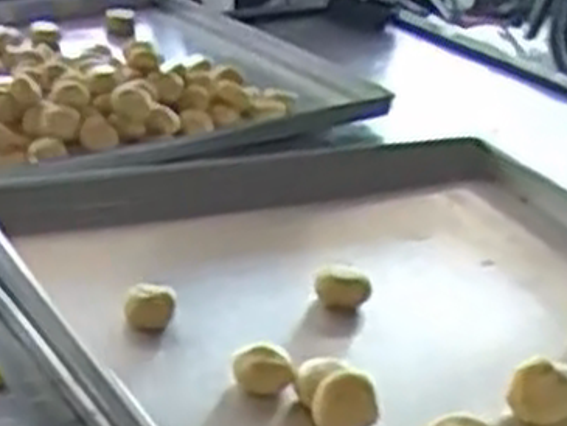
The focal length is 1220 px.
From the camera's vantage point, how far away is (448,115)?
1.344 m

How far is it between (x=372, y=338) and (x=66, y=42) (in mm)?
724

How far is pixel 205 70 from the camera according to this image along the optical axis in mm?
1315

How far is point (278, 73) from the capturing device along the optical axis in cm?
146.6

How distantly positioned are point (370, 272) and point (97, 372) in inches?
9.56

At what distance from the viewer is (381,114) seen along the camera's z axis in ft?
4.297

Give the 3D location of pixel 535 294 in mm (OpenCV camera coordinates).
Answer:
(180, 60, 923)

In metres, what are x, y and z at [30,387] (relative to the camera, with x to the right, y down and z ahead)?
(-0.170, 0.117, 0.804)

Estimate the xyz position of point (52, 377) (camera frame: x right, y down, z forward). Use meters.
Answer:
(-0.155, 0.110, 0.805)

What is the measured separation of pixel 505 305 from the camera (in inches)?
35.37

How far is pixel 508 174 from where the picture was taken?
108.6cm

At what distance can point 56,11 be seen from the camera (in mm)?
1497

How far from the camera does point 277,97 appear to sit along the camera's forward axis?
1.295m

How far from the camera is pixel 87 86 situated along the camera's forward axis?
1164 mm

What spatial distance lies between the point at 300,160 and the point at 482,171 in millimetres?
158

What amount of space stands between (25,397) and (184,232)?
0.736 ft

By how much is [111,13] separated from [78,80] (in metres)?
0.354
